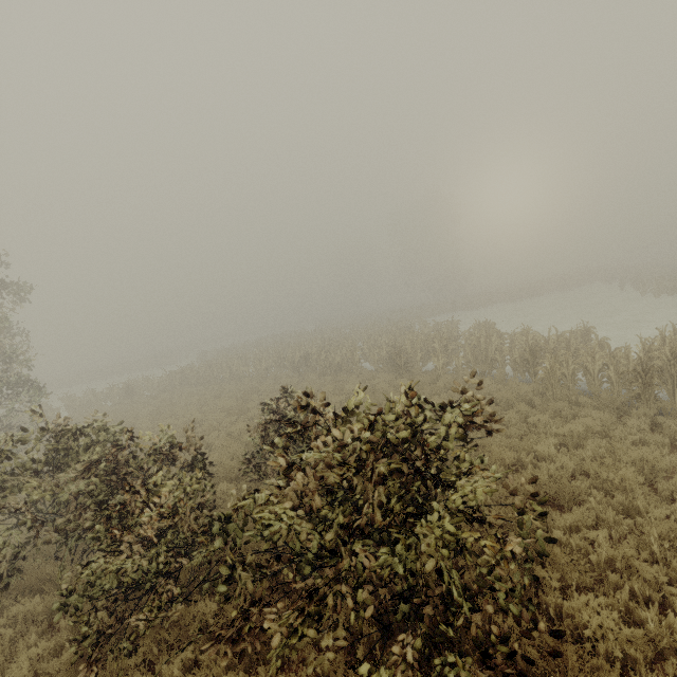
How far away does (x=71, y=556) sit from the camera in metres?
7.81

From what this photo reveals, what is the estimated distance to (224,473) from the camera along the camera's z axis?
10.2 metres

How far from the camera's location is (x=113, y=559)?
5.04 meters

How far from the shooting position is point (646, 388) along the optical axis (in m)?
8.99

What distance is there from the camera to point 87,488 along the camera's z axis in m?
6.45

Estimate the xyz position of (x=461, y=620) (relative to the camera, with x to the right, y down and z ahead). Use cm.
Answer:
(124, 283, 340)

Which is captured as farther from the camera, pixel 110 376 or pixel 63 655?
pixel 110 376

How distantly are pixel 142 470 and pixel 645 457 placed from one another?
1029 centimetres

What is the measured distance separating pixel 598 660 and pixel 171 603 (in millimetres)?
6119

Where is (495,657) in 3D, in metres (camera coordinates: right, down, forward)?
(1.61, 3.27, 3.47)

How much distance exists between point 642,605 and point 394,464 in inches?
152

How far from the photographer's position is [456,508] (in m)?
3.66

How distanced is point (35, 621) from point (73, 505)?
6.91ft

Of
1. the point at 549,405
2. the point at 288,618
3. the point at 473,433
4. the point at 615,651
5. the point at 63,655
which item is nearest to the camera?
the point at 288,618

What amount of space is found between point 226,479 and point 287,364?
14636mm

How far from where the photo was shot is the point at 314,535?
177 inches

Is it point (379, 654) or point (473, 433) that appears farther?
point (473, 433)

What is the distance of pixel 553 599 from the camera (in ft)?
15.5

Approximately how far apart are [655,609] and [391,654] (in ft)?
11.2

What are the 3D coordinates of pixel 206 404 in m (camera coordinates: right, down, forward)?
(-7.69, 3.86, 19.77)

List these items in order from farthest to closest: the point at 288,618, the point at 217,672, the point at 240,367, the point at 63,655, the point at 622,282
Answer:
1. the point at 622,282
2. the point at 240,367
3. the point at 63,655
4. the point at 217,672
5. the point at 288,618

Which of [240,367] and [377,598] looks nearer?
[377,598]
